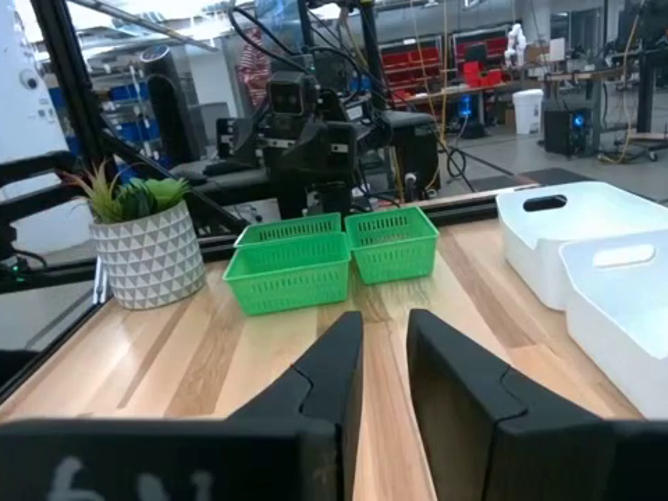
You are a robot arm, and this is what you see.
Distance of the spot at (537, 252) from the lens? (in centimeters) 45.4 centimetres.
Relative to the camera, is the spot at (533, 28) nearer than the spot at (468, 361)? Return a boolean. False
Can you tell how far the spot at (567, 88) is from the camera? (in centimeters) 418.5 centimetres.
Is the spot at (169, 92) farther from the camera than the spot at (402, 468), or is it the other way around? The spot at (169, 92).
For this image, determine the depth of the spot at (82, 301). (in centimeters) 82.8 centimetres.
